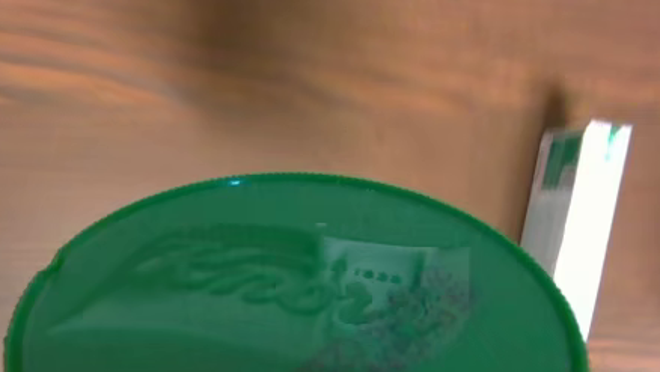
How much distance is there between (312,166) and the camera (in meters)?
0.297

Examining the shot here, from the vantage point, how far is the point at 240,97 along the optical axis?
0.943ft

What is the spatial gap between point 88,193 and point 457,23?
24.8cm

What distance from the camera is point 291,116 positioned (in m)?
0.295

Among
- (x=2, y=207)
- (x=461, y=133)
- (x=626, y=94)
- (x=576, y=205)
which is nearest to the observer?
(x=2, y=207)

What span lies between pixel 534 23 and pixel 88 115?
285mm

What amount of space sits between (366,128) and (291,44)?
0.068 m

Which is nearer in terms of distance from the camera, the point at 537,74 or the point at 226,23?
the point at 226,23

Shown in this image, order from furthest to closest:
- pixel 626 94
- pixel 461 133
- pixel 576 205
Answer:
pixel 626 94 → pixel 461 133 → pixel 576 205

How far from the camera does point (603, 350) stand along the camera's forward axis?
35.1cm

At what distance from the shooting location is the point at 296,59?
0.971 feet

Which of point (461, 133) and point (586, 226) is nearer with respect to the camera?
point (586, 226)

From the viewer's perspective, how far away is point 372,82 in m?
0.308

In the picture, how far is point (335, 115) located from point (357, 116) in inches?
0.56

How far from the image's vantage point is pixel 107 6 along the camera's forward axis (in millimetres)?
268

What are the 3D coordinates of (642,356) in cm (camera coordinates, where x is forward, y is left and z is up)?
(36.0, -21.8, -12.0)

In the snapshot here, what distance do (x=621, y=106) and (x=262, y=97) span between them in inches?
9.63

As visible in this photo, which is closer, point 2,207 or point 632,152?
point 2,207

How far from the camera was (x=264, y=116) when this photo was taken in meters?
0.291

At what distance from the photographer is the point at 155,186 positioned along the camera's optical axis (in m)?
0.274

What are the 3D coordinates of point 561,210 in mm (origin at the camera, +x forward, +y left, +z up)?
(294, -131, -14)

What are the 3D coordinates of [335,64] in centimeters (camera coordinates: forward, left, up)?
(30.2, -0.2, 7.4)

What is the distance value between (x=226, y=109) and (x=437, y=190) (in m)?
0.141
